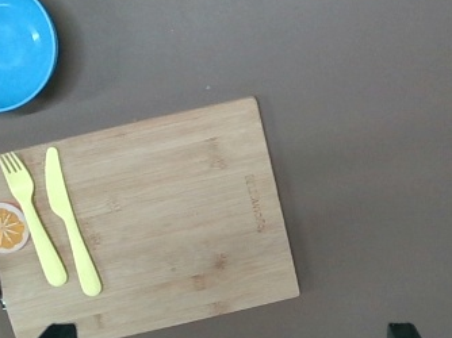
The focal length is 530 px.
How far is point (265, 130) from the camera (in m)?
0.590
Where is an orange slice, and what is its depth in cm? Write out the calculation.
Position in the image: (2, 226)
Edges: (2, 203), (2, 252)
Size in the image = 252 - 203 = 49 px
Real size ≈ 5.5 cm
Distance from the camera = focal length * real size / size in the image = 530 * 5.5 / 49 = 59.5 cm
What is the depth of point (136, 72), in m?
0.573
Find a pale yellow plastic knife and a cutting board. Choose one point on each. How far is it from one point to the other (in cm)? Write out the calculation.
Pale yellow plastic knife: at (56, 188), depth ≈ 57.0 cm
Cutting board: at (176, 206), depth ≈ 58.3 cm
Difference across the image ≈ 13.1 cm
Depth difference = 58.3 - 57.0 = 1.3 cm
Total distance = sqrt(difference across the image^2 + depth difference^2) = sqrt(13.1^2 + 1.3^2) = 13.2 cm
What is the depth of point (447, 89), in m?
0.596
